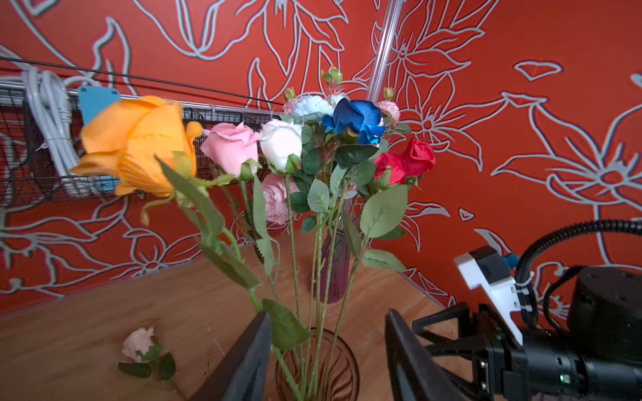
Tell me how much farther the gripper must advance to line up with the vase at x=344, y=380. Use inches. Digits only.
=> 3.3
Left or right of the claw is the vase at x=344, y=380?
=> right
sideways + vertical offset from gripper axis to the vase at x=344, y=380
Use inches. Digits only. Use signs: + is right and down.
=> 0.9, 8.7
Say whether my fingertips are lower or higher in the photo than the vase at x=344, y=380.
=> higher
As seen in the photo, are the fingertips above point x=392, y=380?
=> yes
